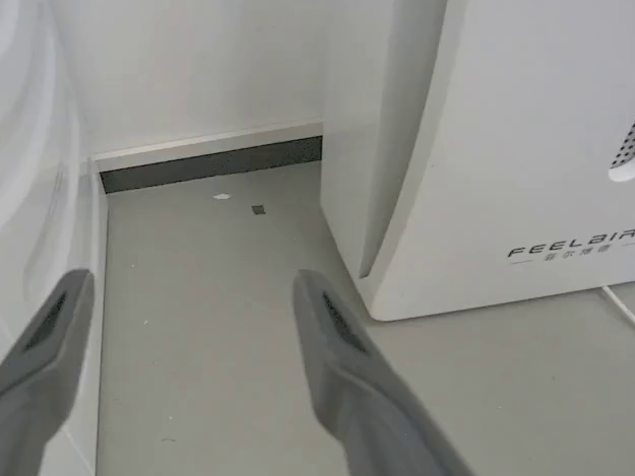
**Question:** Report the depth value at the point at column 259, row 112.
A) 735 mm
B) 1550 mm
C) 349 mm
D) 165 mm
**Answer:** A

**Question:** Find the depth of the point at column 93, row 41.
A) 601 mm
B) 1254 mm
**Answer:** A

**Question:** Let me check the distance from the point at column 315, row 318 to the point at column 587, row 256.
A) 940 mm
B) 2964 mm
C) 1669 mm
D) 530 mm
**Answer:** D

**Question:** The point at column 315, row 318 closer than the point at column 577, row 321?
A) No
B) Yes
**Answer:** B

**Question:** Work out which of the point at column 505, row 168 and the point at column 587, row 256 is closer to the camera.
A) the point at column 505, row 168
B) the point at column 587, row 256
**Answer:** A

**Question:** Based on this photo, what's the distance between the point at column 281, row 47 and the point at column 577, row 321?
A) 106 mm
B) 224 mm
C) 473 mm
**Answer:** C

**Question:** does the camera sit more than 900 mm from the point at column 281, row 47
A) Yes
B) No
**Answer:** B

